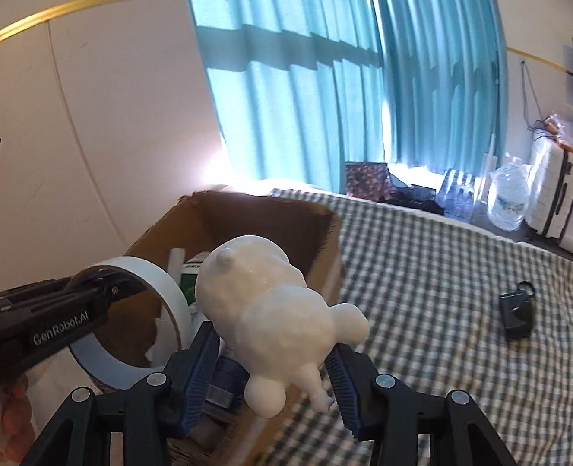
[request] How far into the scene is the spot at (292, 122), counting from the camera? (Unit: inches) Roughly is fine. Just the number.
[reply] 37
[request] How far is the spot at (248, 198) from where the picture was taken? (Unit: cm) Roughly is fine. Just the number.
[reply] 32
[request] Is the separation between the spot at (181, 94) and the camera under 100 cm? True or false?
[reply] True.
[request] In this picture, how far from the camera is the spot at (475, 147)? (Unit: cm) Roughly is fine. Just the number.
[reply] 149
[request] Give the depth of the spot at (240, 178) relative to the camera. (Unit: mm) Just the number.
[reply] 874
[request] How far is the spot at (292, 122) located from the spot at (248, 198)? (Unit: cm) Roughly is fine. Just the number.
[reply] 73
